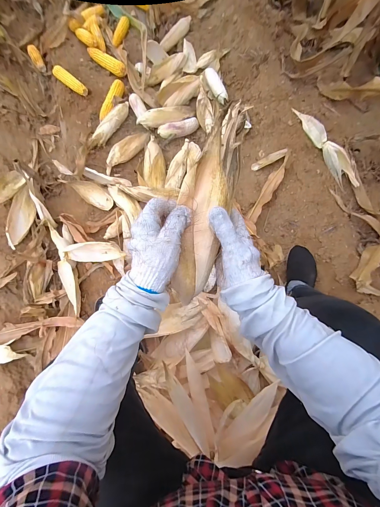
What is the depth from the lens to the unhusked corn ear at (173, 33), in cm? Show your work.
Opposite edges: (191, 18), (162, 47)
Physical size across the line of sight ≈ 19.6 cm
Size in the image = √((191 − 162)² + (47 − 18)²) = 41 px
Focal length ≈ 240 px
Distance from the camera = focal length × physical size / size in the image = 240 × 19.6 / 41 = 114.7 cm
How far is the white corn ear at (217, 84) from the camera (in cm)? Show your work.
Opposite edges: (207, 67), (223, 105)
Physical size across the line of sight ≈ 17.6 cm
Size in the image = √((223 − 207)² + (105 − 67)²) = 41 px
Distance from the camera = focal length × physical size / size in the image = 240 × 17.6 / 41 = 103.0 cm
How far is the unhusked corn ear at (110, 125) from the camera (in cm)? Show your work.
Opposite edges: (128, 102), (90, 147)
Physical size across the line of sight ≈ 25.0 cm
Size in the image = √((128 − 90)² + (147 − 102)²) = 59 px
Distance from the camera = focal length × physical size / size in the image = 240 × 25.0 / 59 = 101.7 cm
